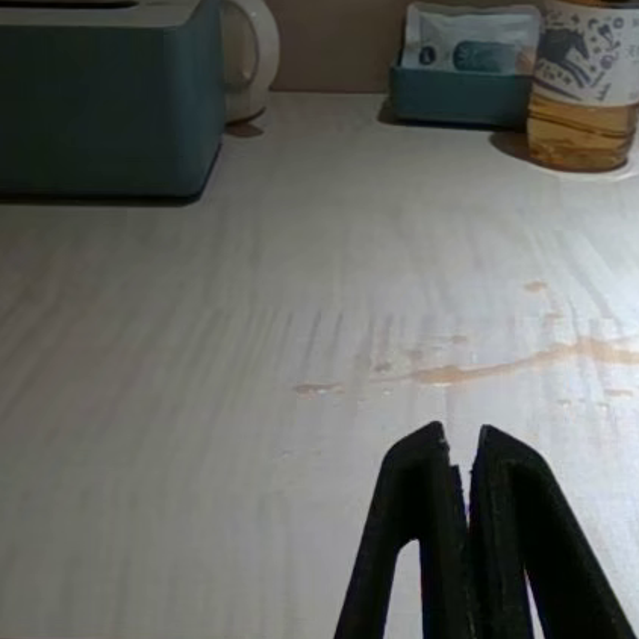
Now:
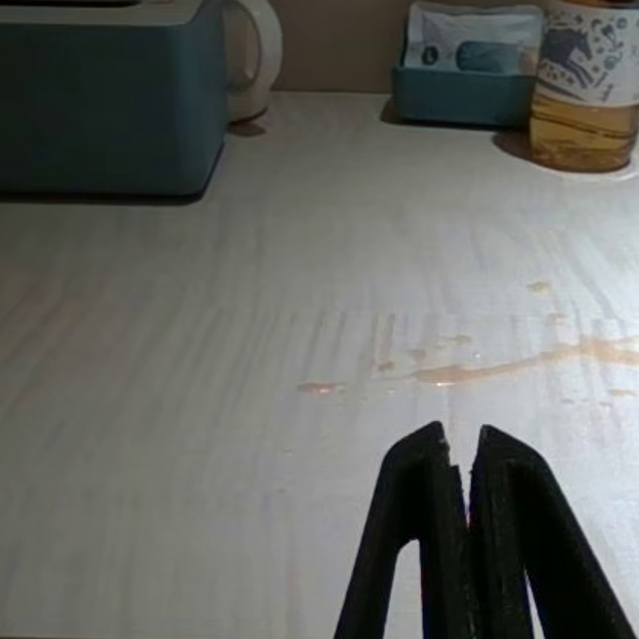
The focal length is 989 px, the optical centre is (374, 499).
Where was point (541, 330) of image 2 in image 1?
[538, 330]
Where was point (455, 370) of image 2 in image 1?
[451, 370]
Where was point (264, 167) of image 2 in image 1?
[261, 168]
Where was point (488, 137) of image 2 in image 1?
[485, 136]
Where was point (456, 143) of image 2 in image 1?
[453, 142]
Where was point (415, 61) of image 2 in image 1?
[412, 61]
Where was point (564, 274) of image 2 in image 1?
[560, 274]
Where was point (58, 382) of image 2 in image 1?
[54, 384]
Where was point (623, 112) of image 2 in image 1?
[620, 112]
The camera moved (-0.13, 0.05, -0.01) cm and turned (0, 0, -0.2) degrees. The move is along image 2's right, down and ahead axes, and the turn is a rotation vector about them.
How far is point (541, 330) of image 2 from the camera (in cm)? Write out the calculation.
In image 1: (538, 330)
Lens distortion: small
Without the rotation = (538, 330) rotated by (0, 0, 0.2) degrees = (539, 331)
Parallax in x = 539 - 541 = -2 px, too small to triangulate
Depth by eye ≈ 39.9 cm
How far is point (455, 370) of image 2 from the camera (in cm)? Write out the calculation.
In image 1: (451, 370)
Lens distortion: small
Without the rotation = (451, 370) rotated by (0, 0, 0.2) degrees = (451, 370)
Parallax in x = 451 - 455 = -4 px, too small to triangulate
Depth by eye ≈ 37.2 cm
